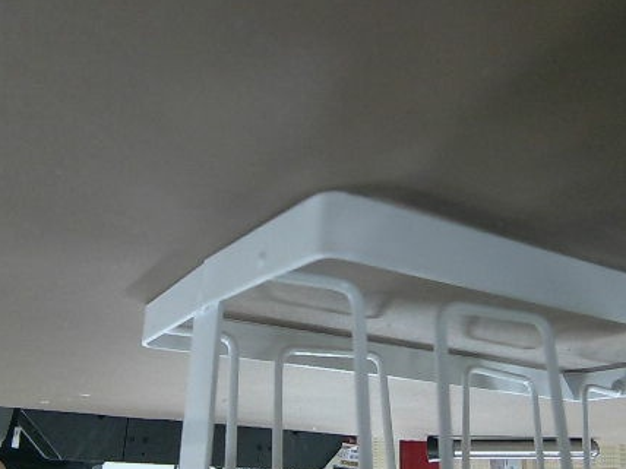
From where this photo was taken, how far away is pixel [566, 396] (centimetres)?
That's 34.4 cm.

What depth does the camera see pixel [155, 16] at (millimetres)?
Depth: 92 mm.

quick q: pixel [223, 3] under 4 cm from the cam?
Nope.

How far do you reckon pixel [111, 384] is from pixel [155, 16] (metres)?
roughly 0.410 m

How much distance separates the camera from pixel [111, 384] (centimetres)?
Pixel [111, 384] sits about 46.3 cm away.

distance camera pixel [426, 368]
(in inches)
Approximately 11.6 in.

